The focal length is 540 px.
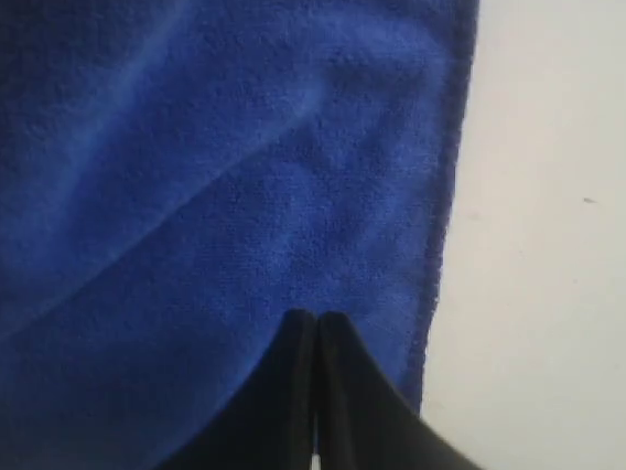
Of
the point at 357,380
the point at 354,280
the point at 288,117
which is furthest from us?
the point at 354,280

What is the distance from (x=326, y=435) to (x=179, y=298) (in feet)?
0.201

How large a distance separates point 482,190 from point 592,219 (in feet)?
0.154

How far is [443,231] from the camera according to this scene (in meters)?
0.162

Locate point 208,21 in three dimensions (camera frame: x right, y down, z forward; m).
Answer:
(-0.023, -0.047, 0.117)

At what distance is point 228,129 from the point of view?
0.125 meters

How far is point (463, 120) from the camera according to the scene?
0.151 meters

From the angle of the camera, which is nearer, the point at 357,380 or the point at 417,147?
the point at 357,380

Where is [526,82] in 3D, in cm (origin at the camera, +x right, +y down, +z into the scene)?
(6.0, -4.3, 15.3)

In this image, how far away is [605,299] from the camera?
0.198m

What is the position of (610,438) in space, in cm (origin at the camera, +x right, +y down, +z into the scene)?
(12.2, 8.3, 22.9)

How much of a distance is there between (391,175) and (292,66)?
0.042 m

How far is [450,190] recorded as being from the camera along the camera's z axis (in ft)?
0.516

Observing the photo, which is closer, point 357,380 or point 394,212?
point 357,380

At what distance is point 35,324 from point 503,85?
13.4cm

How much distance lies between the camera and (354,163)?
14.3 cm

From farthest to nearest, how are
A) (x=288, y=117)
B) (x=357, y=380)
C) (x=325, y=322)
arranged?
(x=288, y=117)
(x=325, y=322)
(x=357, y=380)

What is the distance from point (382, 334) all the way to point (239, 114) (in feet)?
0.269

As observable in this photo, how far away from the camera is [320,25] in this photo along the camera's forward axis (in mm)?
125

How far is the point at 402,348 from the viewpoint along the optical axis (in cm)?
17.3

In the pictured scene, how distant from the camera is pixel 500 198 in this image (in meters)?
0.165

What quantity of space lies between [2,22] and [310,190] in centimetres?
7.6

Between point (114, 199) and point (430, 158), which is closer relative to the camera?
point (114, 199)
